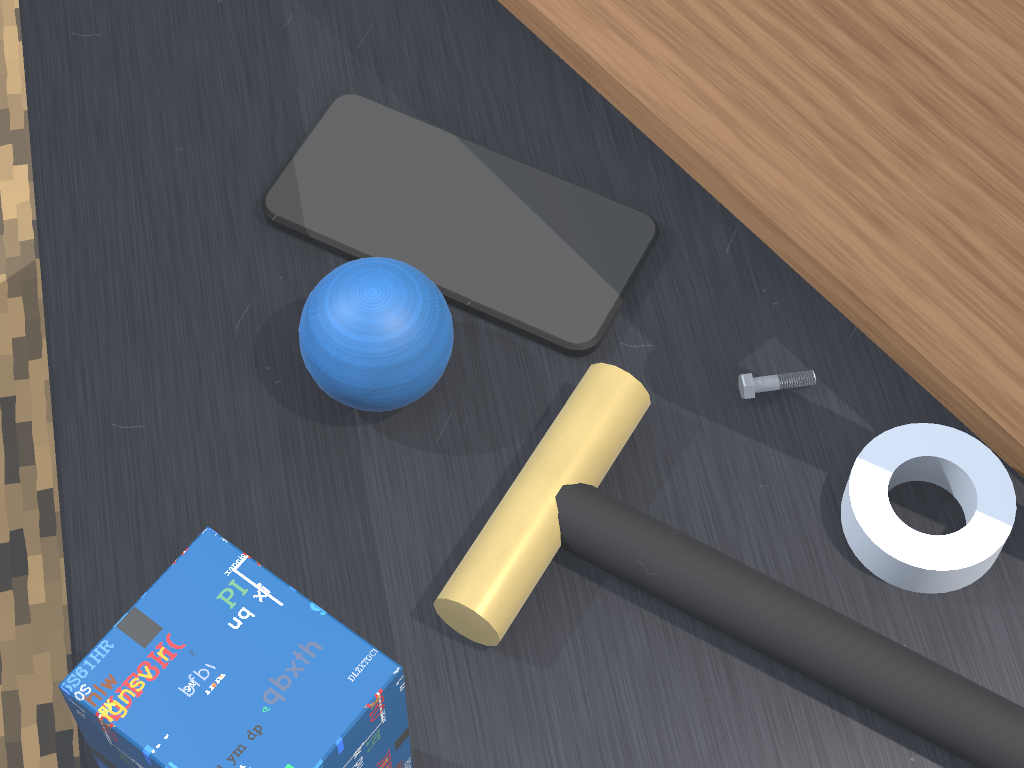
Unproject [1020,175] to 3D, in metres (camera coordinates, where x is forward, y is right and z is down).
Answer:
(0.754, 0.202, -0.083)

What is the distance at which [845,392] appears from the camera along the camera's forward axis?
72.1cm

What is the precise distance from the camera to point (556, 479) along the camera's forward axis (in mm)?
670

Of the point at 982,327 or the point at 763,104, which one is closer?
the point at 982,327

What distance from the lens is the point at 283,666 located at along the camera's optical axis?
526 millimetres

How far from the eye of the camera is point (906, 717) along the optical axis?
2.083 feet

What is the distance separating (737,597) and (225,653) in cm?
19.8

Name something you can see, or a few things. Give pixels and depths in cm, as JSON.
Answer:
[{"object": "phone", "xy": [464, 222], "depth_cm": 74.9}, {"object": "ball", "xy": [376, 334], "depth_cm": 66.9}]

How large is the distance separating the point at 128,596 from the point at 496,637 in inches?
5.24

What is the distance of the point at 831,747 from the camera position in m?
0.648

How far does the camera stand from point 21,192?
165.1cm

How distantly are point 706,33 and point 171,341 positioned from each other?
0.839 feet

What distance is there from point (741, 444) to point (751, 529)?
3.5cm

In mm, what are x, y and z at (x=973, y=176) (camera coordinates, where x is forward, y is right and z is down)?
(753, 183, -82)

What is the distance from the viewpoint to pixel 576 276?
2.417 ft

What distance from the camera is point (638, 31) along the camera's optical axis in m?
0.790

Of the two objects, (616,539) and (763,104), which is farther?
(763,104)

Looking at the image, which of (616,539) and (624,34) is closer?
(616,539)
